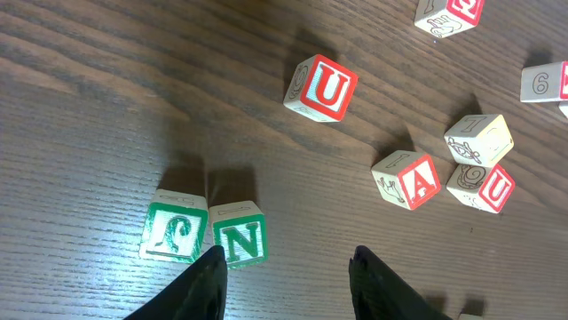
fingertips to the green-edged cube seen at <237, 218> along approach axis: 5.9 cm.
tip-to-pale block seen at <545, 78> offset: Right: 21.9 cm, up: 2.8 cm, forward: 17.6 cm.
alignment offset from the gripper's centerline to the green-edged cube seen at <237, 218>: Left: 2.6 cm, down: 2.7 cm.
